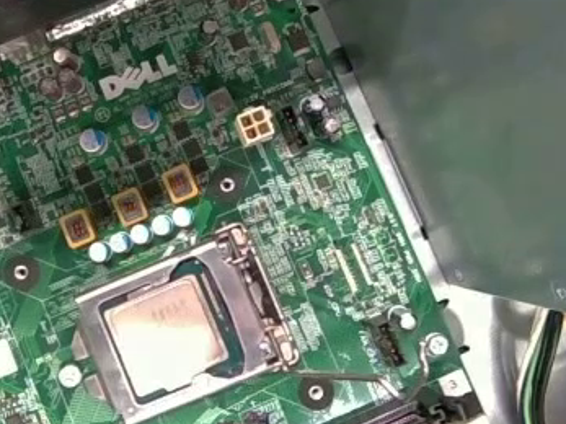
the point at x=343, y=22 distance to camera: 22.2 cm
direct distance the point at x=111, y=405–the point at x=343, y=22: 15.0 cm
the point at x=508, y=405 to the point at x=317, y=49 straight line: 14.0 cm
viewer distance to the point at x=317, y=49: 22.5 cm
